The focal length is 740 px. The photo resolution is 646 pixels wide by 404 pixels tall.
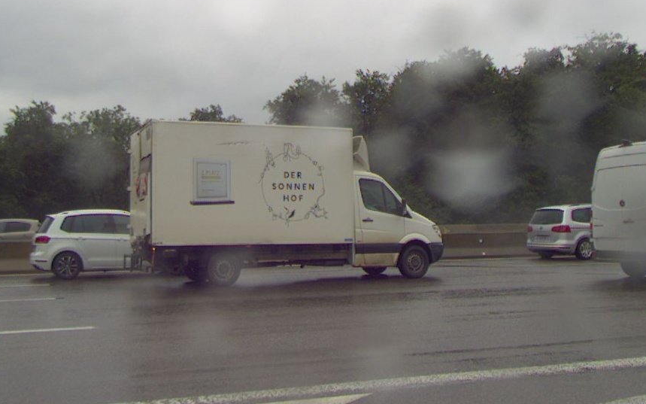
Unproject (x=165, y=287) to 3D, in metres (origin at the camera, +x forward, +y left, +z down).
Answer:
(13.90, 3.02, 1.57)

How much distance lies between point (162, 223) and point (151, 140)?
1516 millimetres

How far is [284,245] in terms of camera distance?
1553 centimetres

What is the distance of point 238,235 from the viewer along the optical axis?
15.0 m

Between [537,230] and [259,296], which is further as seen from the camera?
[537,230]

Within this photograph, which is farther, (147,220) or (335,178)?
(335,178)

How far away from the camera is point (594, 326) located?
1517 centimetres

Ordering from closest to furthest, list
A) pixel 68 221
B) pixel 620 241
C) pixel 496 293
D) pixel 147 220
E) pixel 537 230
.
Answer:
pixel 496 293 < pixel 147 220 < pixel 620 241 < pixel 68 221 < pixel 537 230

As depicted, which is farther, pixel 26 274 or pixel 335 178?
pixel 26 274

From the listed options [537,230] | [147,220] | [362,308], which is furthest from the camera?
[537,230]

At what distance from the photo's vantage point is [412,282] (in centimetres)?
1629

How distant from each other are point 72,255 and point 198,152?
4.83 meters

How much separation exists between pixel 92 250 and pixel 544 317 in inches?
455

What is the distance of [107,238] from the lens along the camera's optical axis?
17093 millimetres

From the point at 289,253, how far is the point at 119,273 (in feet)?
14.4

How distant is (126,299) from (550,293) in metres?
7.55

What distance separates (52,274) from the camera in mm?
16569

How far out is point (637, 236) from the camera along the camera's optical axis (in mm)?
14441

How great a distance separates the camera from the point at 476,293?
10.6 metres

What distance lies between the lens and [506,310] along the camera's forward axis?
30.2 ft

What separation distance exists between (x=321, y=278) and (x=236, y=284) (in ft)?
6.51

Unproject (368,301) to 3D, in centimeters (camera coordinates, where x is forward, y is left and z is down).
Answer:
(1576, -90, 199)

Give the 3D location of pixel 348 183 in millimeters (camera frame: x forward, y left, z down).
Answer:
(15783, -503, -376)
